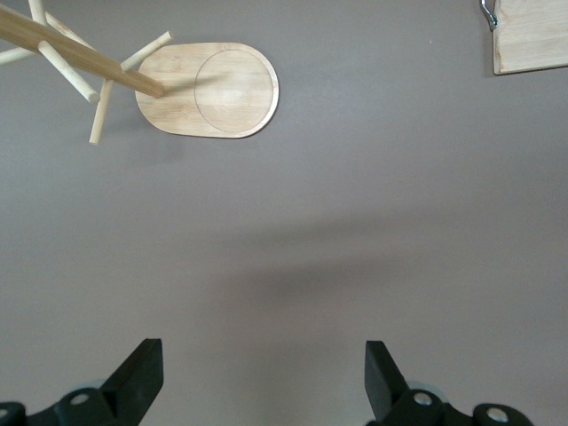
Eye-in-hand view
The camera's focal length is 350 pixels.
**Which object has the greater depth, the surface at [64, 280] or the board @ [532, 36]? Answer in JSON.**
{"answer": "surface at [64, 280]"}

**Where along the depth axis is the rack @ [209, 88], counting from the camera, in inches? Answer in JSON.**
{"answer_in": 20.2}

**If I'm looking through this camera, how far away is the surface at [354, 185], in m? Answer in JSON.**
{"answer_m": 0.534}

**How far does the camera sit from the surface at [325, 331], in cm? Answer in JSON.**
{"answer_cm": 58.1}

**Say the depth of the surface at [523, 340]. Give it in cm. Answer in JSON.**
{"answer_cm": 56.3}

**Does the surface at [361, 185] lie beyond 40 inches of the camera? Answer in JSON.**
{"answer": false}

